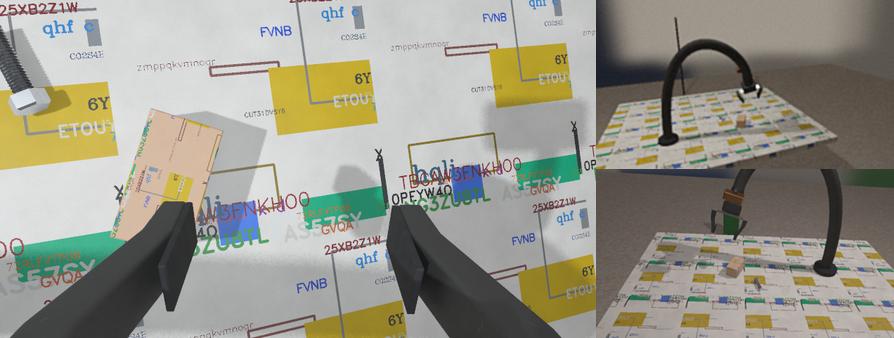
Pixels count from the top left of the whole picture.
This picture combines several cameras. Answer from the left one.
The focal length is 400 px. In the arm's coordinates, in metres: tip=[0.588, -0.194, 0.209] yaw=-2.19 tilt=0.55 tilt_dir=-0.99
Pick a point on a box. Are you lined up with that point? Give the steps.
Box: pixel (167, 170)
Spot straight below the gripper: (248, 200)
Offset right in the image ≈ -0.051 m
Offset up in the image ≈ 0.020 m
Image right, in the arm's axes = (cos(yaw), sin(yaw)) = (cos(-2.19), sin(-2.19)) = (-0.580, -0.814)
Image up, in the arm's axes = (-sin(yaw), cos(yaw)) = (0.814, -0.580)
Move = offset right × image right + offset up × image up = -0.051 × (-0.580, -0.814) + 0.020 × (0.814, -0.580) = (0.046, 0.030) m
New position = tip + move = (0.588, -0.194) + (0.046, 0.030) = (0.634, -0.164) m
Distance to move = √(0.046² + 0.030²) = 0.055 m
Lined up (within 0.02 m)? 0.055 ≥ 0.02, so no
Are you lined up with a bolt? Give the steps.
Bolt: pixel (19, 82)
Spot straight below the gripper: (248, 200)
Offset right in the image ≈ -0.137 m
Offset up in the image ≈ 0.070 m
Image right, in the arm's axes = (cos(yaw), sin(yaw)) = (cos(-2.19), sin(-2.19)) = (-0.580, -0.814)
Image up, in the arm's axes = (-sin(yaw), cos(yaw)) = (0.814, -0.580)
Move = offset right × image right + offset up × image up = -0.137 × (-0.580, -0.814) + 0.070 × (0.814, -0.580) = (0.136, 0.071) m
New position = tip + move = (0.588, -0.194) + (0.136, 0.071) = (0.724, -0.123) m
Distance to move = √(0.136² + 0.071²) = 0.153 m
Lined up (within 0.02 m)? 0.153 ≥ 0.02, so no
